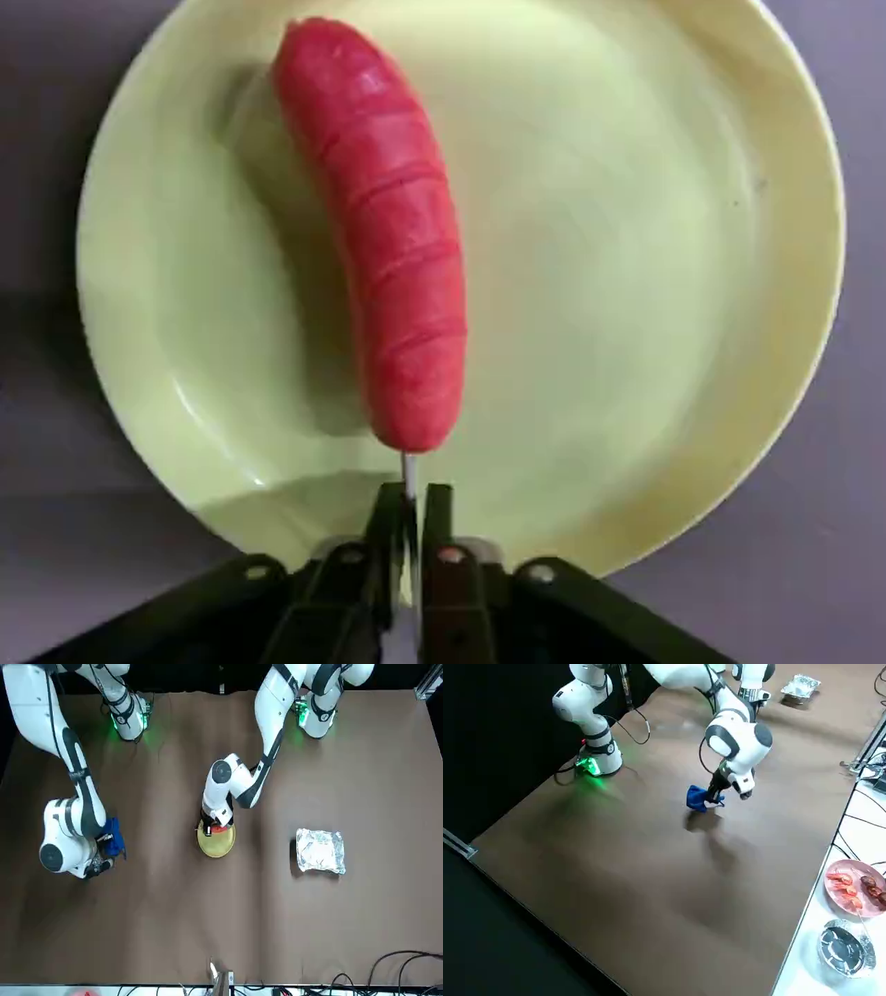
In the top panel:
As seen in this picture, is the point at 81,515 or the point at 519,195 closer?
the point at 519,195

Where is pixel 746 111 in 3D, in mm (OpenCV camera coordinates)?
(73, -53, 130)

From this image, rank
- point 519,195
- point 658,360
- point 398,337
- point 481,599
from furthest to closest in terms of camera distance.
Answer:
point 658,360, point 519,195, point 398,337, point 481,599

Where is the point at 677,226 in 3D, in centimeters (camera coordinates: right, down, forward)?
(6.2, -2.8, 14.4)

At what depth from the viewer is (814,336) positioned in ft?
0.471

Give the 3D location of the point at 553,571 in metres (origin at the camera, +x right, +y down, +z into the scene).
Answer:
(0.021, 0.046, 0.103)

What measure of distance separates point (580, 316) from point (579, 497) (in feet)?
0.204

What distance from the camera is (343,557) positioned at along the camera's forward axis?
4.28 inches

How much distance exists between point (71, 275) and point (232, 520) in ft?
0.258

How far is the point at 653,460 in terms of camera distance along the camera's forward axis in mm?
169

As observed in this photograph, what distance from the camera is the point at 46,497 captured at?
167mm

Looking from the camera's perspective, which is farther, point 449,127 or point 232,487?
point 232,487

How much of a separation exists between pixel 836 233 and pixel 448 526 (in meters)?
0.119

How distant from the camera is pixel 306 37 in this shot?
10.8cm

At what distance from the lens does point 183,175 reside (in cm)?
12.9

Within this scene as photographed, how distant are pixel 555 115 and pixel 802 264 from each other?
7.6cm

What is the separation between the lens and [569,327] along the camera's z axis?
154 millimetres

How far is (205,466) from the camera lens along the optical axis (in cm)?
15.3

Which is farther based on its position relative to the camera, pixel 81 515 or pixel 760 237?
pixel 81 515

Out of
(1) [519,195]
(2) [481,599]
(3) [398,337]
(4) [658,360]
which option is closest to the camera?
(2) [481,599]

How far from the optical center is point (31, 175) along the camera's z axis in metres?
0.130

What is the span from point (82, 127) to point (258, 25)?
0.049 m

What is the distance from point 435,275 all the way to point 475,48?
0.178ft
